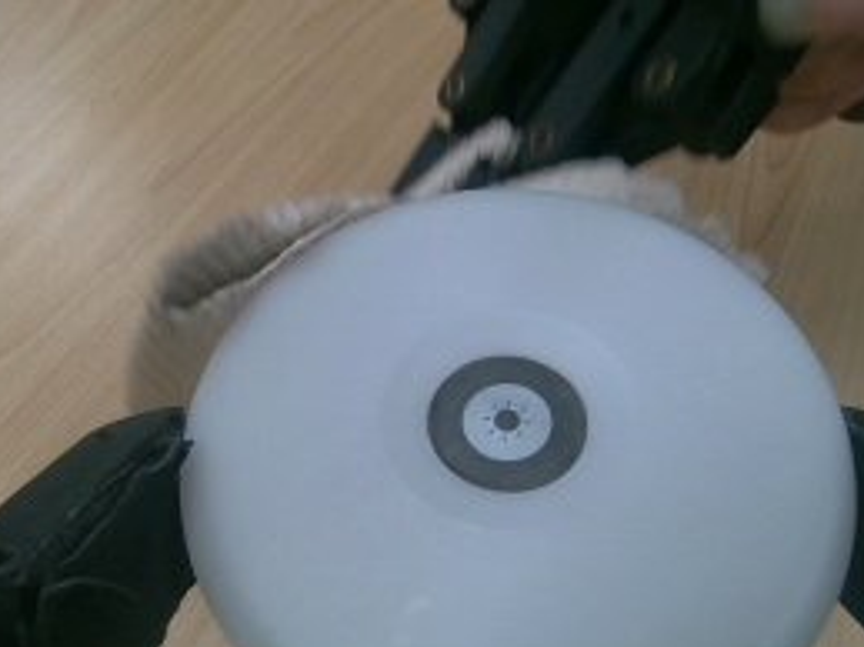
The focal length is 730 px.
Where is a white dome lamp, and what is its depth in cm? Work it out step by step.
Location: (518, 481)
Edge pixels: (185, 493), (852, 493)
Span in pixels = 852 - 185 = 667 px
Actual span ~ 7.1 cm
Distance from the camera = focal length * actual span / span in pixels = 730 * 7.1 / 667 = 7.8 cm
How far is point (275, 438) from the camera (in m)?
0.079
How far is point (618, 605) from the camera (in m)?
0.068
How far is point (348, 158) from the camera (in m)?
0.294
